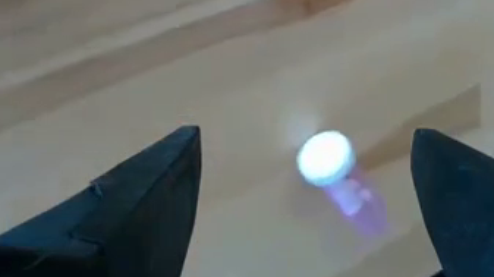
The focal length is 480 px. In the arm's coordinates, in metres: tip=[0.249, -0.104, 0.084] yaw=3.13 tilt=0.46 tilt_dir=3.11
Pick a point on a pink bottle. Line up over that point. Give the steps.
Pink bottle: at (332, 173)
Spot straight below the gripper: (184, 33)
Offset right in the image ≈ 0.068 m
Offset up in the image ≈ -0.080 m
Image right, in the arm's axes = (cos(yaw), sin(yaw)) = (cos(3.13), sin(3.13)) = (-1.000, 0.012)
Image up, in the arm's axes = (-sin(yaw), cos(yaw)) = (-0.012, -1.000)
Move = offset right × image right + offset up × image up = 0.068 × (-1.000, 0.012) + (-0.080) × (-0.012, -1.000) = (-0.067, 0.081) m
Target = tip + move = (0.249, -0.104) + (-0.067, 0.081) = (0.182, -0.023) m
Length of the move = √((-0.067)² + 0.081²) = 0.105 m
Lined up before moving (within 0.02 m)? 0.105 ≥ 0.02, so no
